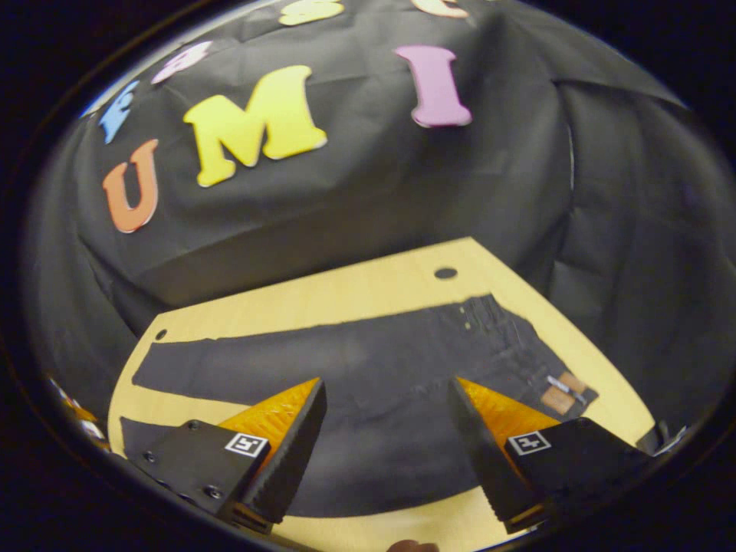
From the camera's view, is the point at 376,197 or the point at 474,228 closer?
the point at 376,197

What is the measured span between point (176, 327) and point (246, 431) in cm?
71.1

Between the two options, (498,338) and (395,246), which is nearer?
(498,338)

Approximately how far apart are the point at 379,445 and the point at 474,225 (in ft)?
2.118

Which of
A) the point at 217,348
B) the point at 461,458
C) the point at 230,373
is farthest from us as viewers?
the point at 217,348

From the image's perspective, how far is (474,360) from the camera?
280 mm

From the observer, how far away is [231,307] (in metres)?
0.581

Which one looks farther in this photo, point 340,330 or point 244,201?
point 244,201

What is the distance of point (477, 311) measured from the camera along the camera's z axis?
357mm

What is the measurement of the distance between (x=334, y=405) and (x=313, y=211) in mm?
452

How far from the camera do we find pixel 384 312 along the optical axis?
43.2 centimetres

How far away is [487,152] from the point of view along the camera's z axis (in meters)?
0.515

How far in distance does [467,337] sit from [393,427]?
173mm

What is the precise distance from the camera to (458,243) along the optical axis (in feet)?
2.000

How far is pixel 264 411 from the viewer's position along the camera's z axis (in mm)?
93

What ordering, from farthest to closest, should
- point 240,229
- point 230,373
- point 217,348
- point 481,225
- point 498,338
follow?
point 481,225 > point 240,229 > point 217,348 > point 230,373 > point 498,338

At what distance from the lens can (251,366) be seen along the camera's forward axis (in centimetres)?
37.0

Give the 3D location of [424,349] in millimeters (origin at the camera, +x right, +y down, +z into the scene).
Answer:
(78, 118, 324)

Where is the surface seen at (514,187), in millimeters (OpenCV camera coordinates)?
(416, -296, 579)

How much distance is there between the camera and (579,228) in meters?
0.619

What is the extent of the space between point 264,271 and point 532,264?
0.874m

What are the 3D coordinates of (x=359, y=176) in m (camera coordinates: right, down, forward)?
(-0.021, -0.250, 0.506)

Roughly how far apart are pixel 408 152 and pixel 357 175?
132 millimetres
